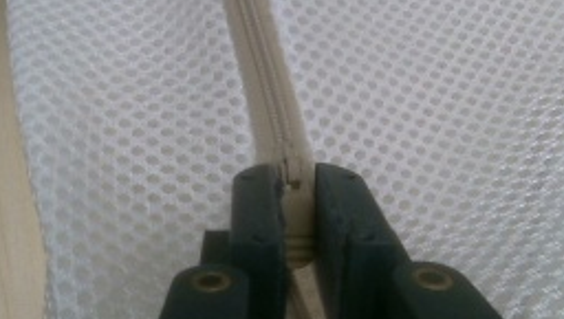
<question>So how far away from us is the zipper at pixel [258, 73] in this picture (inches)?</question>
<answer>Around 4.6 inches.</answer>
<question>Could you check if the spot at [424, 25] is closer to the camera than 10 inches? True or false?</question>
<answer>True</answer>
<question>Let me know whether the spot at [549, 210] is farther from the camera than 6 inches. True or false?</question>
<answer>False</answer>
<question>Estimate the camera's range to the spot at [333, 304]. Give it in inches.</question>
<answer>Roughly 3.1 inches.</answer>
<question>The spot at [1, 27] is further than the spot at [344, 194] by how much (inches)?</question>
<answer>The gap is 3.6 inches.</answer>
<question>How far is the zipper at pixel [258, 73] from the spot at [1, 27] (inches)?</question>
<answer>Straight line: 4.8 inches.</answer>
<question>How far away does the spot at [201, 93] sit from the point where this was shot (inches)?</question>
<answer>Its depth is about 4.6 inches.</answer>
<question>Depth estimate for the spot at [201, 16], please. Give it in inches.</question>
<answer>Looks like 5.0 inches.</answer>
